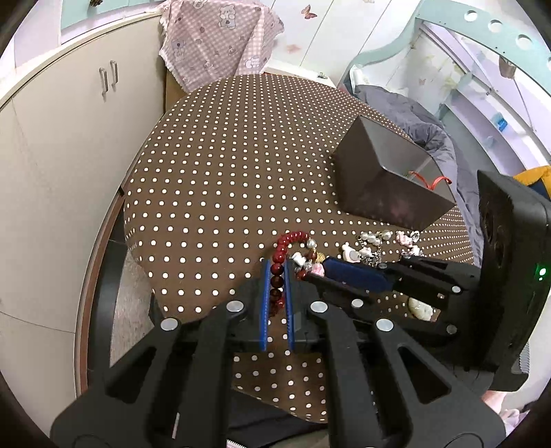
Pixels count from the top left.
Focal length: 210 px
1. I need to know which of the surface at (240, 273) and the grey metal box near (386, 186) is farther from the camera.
the grey metal box near (386, 186)
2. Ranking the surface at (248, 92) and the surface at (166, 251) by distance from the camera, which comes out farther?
the surface at (248, 92)
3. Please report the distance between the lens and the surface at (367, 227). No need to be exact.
21 cm
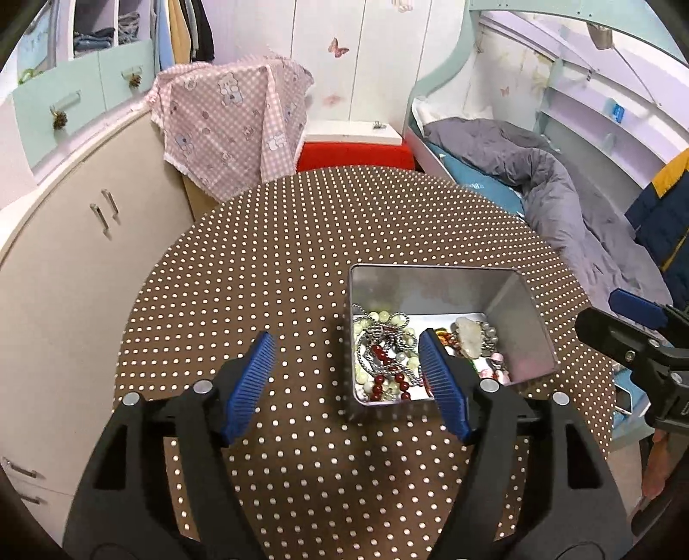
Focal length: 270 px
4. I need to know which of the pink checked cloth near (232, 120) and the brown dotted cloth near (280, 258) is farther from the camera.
the pink checked cloth
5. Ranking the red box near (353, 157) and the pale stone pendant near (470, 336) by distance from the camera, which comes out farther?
the red box
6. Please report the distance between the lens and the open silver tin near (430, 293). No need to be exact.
21 cm
